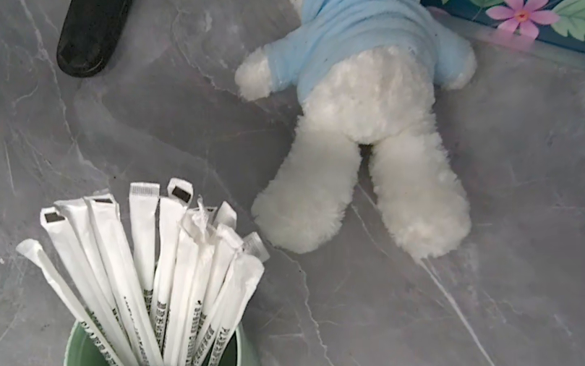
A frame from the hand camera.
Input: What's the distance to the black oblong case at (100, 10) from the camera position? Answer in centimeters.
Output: 51.3
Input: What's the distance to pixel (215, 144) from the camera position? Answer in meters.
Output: 0.488
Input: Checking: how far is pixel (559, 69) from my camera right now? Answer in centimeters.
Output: 52.4
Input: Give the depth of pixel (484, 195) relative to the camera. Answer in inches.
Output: 18.5
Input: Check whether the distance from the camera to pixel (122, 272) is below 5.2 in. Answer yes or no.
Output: No.
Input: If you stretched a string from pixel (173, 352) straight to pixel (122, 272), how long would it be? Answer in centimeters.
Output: 6.1
